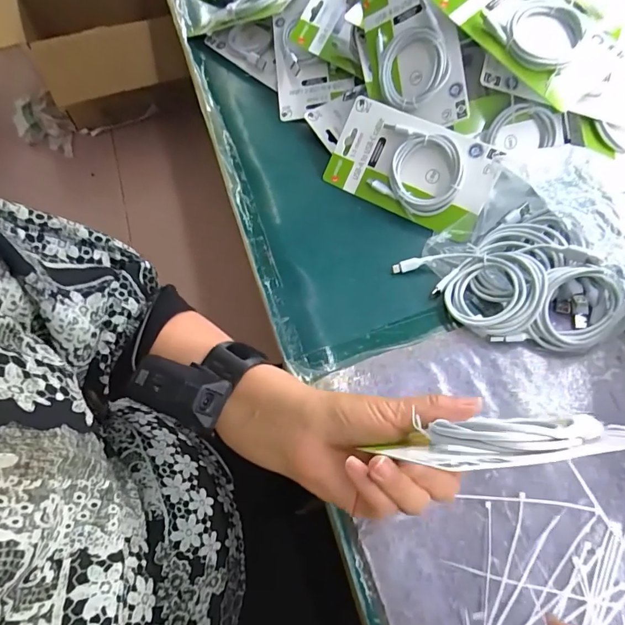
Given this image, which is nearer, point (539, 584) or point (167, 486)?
point (539, 584)

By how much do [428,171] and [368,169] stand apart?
0.220 feet

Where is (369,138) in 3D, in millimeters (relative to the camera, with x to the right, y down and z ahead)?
(65, -195, 480)

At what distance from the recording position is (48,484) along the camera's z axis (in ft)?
0.685

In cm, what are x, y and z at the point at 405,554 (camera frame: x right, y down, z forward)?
(6.7, 17.4, 30.2)

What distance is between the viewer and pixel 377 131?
0.472 metres

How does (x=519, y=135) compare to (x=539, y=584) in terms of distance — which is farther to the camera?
(x=519, y=135)

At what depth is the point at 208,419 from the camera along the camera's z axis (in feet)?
0.881

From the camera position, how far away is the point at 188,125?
1.627 meters

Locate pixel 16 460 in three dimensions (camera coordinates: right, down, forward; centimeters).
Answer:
(-12.9, 6.5, 19.8)

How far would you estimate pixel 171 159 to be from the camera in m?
1.714

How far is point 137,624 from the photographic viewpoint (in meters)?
0.271

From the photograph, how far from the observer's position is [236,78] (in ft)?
2.048

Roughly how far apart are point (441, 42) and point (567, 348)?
0.332 m

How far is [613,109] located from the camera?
433 mm

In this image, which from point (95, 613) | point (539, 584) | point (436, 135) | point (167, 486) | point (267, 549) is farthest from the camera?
point (267, 549)

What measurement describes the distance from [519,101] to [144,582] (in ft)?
1.750

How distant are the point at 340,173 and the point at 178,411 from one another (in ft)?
1.092

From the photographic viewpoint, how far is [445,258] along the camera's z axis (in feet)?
1.403

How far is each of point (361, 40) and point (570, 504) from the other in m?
0.522

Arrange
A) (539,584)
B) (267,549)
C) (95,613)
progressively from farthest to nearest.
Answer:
(267,549) → (539,584) → (95,613)

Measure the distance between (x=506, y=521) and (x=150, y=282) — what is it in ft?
1.108

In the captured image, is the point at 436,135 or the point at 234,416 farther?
the point at 436,135
